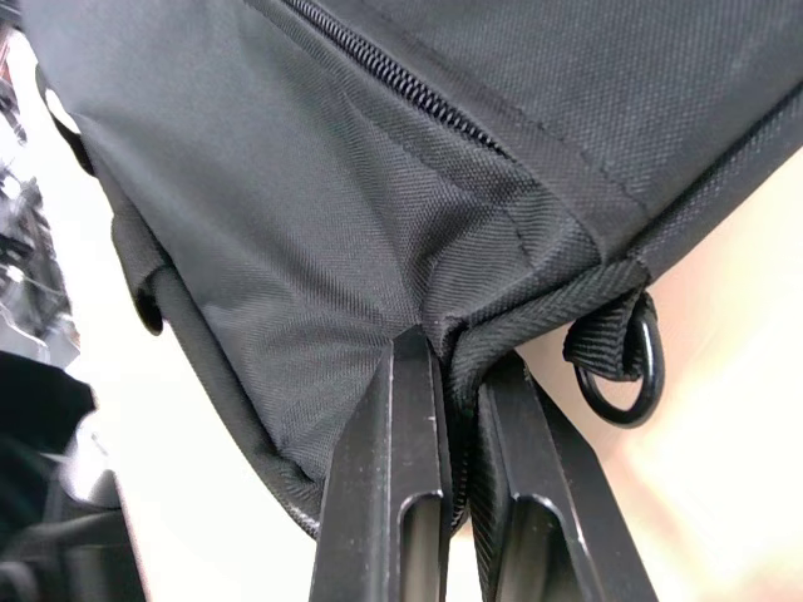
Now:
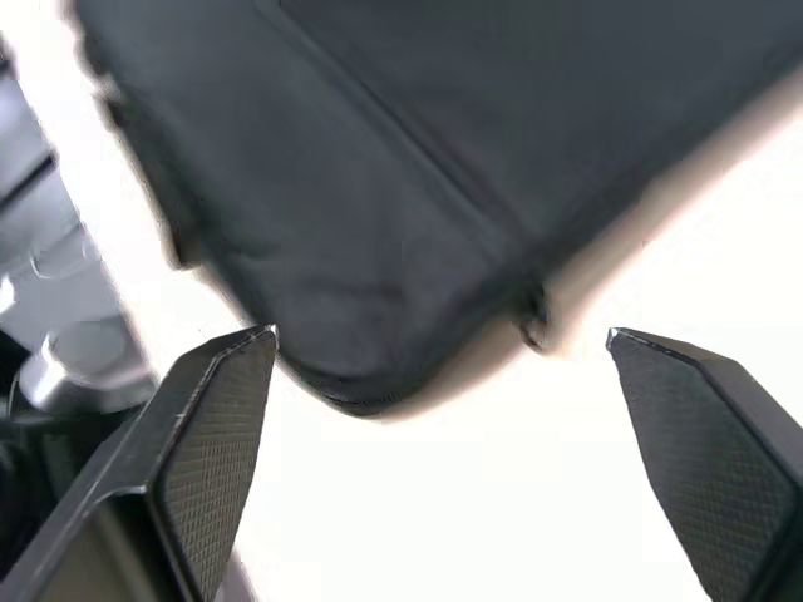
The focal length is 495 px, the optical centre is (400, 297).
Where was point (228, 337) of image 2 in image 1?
on the gripper
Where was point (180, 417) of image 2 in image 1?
on the gripper
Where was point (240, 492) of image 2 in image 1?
on the gripper
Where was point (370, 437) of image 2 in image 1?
out of view
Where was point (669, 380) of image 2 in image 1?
on the gripper
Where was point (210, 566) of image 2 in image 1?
on the gripper
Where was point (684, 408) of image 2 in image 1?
on the gripper
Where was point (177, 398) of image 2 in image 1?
on the gripper
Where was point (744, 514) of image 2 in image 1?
on the gripper
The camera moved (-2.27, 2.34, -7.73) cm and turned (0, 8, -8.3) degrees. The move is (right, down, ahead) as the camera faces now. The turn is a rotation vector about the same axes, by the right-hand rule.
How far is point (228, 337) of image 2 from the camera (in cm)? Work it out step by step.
Same point in image 1: it moves with the camera, so can't triangulate
Estimated depth: about 8.8 cm
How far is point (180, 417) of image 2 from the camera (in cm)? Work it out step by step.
Same point in image 1: it moves with the camera, so can't triangulate
Estimated depth: about 6.4 cm
